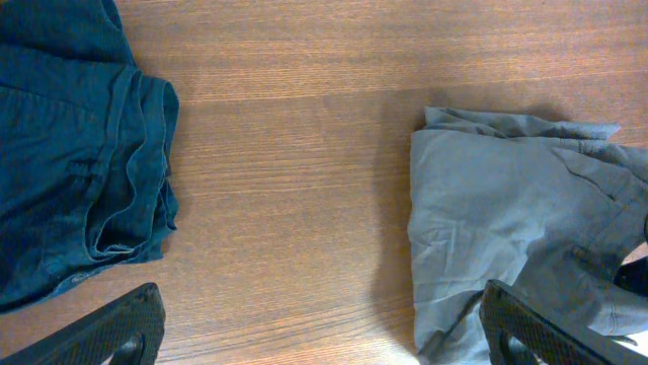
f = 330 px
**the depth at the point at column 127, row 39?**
Roughly 13.6 inches.

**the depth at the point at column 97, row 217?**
Roughly 11.1 inches.

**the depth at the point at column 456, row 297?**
Roughly 13.0 inches.

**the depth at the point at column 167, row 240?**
Roughly 13.6 inches.

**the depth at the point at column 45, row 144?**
Roughly 12.0 inches.

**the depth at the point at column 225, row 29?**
Roughly 14.2 inches.

